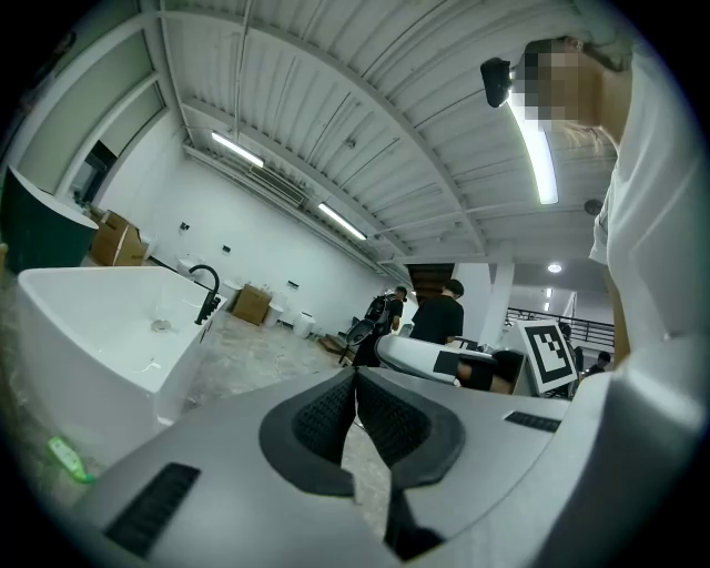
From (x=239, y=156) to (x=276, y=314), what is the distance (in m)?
3.572

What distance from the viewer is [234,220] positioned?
323.2 centimetres

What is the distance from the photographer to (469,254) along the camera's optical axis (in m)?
2.433

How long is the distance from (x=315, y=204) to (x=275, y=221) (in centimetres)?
106.1

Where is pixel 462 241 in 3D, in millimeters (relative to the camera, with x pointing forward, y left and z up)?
(2616, -1921, 793)

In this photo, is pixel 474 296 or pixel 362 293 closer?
pixel 474 296

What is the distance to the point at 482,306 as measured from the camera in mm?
2565

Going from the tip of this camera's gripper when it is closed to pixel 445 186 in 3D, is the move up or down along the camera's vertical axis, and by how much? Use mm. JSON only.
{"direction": "up", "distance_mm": 1192}

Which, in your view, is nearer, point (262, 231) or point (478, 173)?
point (478, 173)

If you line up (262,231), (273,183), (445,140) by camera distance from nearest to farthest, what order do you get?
(445,140) < (273,183) < (262,231)

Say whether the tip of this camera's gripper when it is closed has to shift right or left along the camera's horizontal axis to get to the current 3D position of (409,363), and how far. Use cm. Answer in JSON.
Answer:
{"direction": "right", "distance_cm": 4.4}

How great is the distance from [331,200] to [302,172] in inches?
37.31

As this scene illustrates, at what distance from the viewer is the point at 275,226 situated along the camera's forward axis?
3742 millimetres

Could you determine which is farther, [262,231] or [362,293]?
[362,293]

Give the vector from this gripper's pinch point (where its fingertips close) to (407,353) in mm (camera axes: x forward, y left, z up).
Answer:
(38, -43, -11)

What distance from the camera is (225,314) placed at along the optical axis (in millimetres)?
2546

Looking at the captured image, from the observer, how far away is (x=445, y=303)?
151.2 cm

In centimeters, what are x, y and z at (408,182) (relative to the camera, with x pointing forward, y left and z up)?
(204.8, -76.6, 143.8)

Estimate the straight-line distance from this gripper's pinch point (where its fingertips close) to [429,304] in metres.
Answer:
1.685

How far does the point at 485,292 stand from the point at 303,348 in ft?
11.724

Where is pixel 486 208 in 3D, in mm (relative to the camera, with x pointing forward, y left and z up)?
(1524, -1524, 896)

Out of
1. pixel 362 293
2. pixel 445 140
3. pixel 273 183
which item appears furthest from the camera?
pixel 362 293

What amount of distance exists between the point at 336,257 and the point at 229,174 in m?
3.472

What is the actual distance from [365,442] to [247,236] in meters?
4.264

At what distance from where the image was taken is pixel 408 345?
0.498 feet

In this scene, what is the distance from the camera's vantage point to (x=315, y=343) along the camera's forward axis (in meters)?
3.832

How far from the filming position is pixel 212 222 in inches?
117.22
